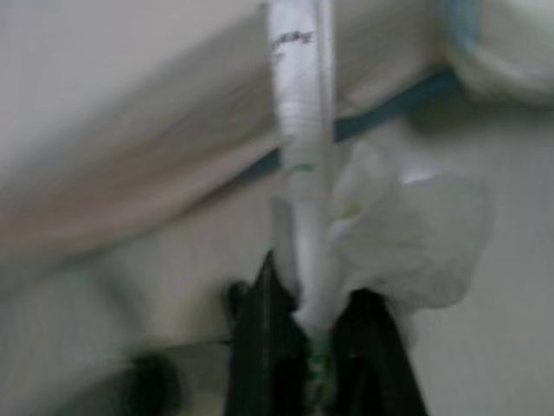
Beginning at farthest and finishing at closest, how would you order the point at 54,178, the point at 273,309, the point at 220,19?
the point at 54,178 > the point at 220,19 > the point at 273,309

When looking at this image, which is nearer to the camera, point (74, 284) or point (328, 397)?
point (328, 397)

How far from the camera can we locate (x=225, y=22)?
261mm

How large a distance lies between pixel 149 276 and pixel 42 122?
59.0 cm

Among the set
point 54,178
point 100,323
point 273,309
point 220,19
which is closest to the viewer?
point 273,309

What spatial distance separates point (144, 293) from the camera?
84.6 centimetres

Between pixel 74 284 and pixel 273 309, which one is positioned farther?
pixel 74 284

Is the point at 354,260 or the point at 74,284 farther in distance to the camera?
the point at 74,284

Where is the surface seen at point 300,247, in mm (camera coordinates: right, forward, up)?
(5, 69, -9)

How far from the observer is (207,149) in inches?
15.82

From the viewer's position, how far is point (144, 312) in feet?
2.76

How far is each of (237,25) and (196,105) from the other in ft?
0.28

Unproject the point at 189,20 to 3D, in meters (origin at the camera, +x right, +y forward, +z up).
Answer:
(-0.068, 0.267, 0.140)

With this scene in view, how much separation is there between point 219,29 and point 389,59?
0.553 feet

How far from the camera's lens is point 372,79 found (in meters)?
0.36

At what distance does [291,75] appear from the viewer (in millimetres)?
73

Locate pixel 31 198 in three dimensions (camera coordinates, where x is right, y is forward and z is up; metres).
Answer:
(-0.276, 0.390, 0.005)

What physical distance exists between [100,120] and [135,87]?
5.1cm

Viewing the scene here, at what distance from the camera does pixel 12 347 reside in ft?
3.10

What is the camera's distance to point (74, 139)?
329 mm

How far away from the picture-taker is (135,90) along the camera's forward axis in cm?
29.7

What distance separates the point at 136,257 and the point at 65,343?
0.31 m

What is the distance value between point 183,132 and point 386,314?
325mm
